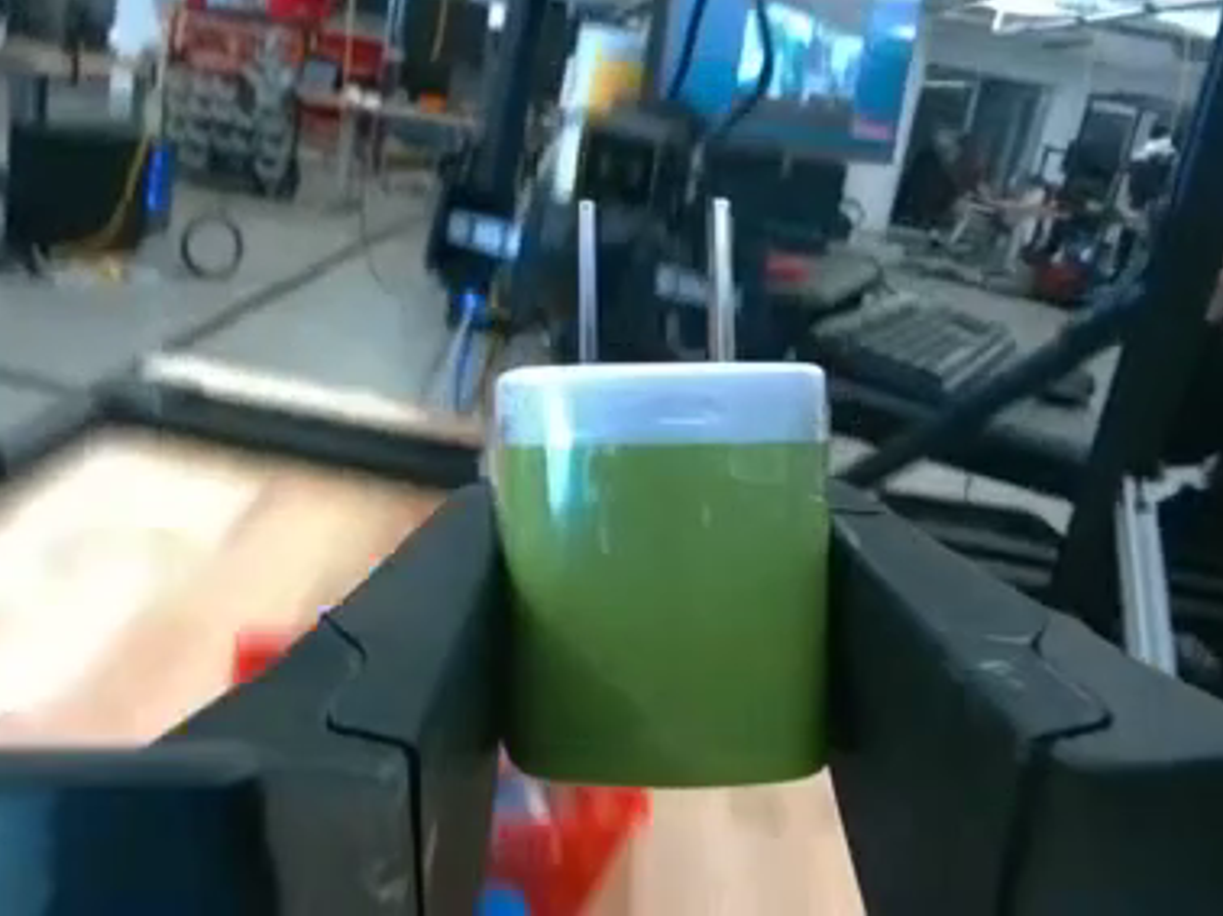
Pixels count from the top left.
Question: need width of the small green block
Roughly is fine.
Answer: 3 cm.

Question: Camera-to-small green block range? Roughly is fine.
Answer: 8 cm.

